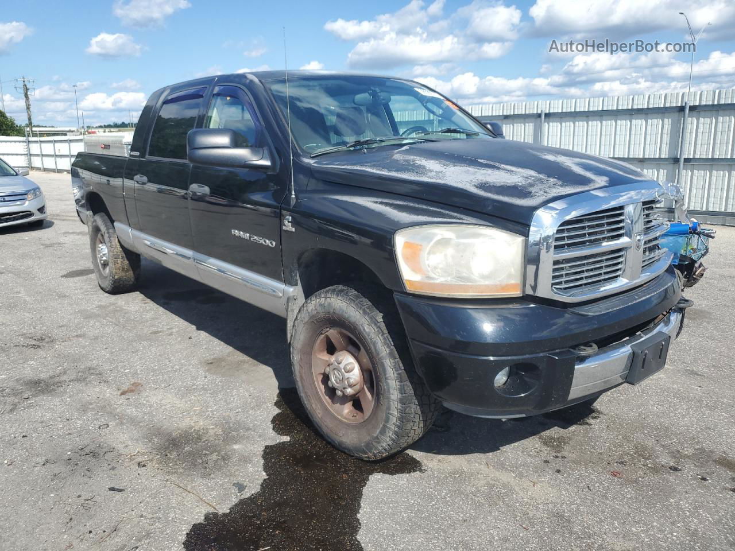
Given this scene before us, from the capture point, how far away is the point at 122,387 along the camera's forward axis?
3.84 m

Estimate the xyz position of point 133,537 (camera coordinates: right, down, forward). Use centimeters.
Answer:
(-95, 106, 239)

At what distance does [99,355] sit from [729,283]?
6.16 meters

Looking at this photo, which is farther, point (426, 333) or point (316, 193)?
point (316, 193)

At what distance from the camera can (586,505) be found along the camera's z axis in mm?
2574

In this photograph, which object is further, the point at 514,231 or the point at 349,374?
the point at 349,374

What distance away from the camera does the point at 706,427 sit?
3.21 meters

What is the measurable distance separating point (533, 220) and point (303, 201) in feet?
4.01

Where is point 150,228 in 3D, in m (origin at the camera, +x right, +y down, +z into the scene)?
(-1.73, -0.38, 4.69)

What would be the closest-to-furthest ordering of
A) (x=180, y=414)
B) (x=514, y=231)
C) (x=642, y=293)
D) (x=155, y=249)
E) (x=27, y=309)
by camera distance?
(x=514, y=231) < (x=642, y=293) < (x=180, y=414) < (x=155, y=249) < (x=27, y=309)

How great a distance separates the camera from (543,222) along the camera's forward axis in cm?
230

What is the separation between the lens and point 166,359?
4328 mm

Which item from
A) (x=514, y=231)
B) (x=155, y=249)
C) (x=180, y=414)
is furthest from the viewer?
(x=155, y=249)

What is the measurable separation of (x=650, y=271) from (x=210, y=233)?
2602 millimetres

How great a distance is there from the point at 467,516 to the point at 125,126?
35.9 m

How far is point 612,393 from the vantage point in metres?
3.67

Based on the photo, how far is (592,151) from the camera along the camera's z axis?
489 inches

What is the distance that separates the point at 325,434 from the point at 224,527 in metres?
0.72

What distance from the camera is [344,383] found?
2.83m

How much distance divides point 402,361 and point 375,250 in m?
0.50

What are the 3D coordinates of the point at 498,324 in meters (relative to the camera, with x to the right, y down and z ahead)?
(0.51, 0.19, 2.29)

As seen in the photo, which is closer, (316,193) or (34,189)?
(316,193)

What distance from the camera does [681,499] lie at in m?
2.60
